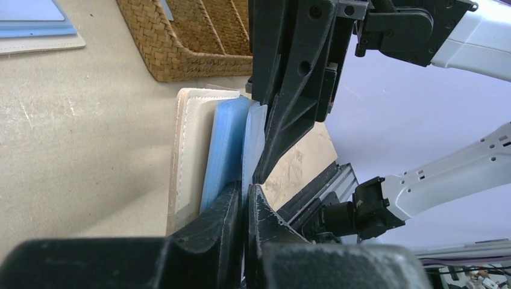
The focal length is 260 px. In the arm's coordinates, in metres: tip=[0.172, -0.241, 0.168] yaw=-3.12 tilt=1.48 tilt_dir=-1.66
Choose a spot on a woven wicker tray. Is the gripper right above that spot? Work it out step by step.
Woven wicker tray: at (178, 55)
Where the gripper would land: (119, 236)
Error right in the image ≈ -0.017 m (measured parallel to the ground, though from here the point appears right of the landing spot)
Error up in the image ≈ 0.186 m
Image right, in the arm's axes = (cos(yaw), sin(yaw)) = (cos(-3.12), sin(-3.12)) = (-1.000, -0.022)
Image up, in the arm's axes = (-sin(yaw), cos(yaw)) = (0.022, -1.000)
Move = error right × image right + error up × image up = -0.017 × (-1.000, -0.022) + 0.186 × (0.022, -1.000) = (0.021, -0.186) m
Target = tip + move = (0.172, -0.241) + (0.021, -0.186) = (0.193, -0.427) m
Length of the move = √(0.021² + (-0.186)²) = 0.187 m
Lined up (within 0.02 m)? 0.187 ≥ 0.02, so no
